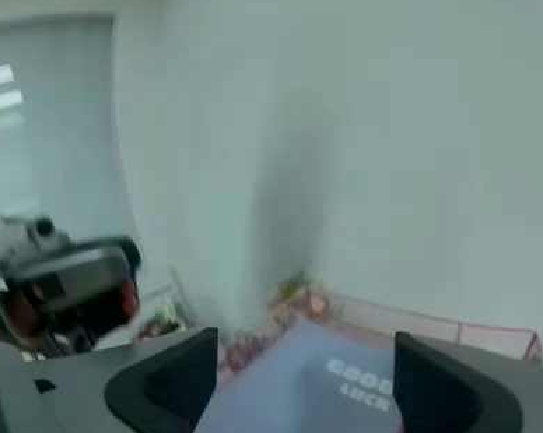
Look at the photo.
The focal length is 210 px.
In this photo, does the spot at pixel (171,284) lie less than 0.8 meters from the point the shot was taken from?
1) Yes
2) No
2
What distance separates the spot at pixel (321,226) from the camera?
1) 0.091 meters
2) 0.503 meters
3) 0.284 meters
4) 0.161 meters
2
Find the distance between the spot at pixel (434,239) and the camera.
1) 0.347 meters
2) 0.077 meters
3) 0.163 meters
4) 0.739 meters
1
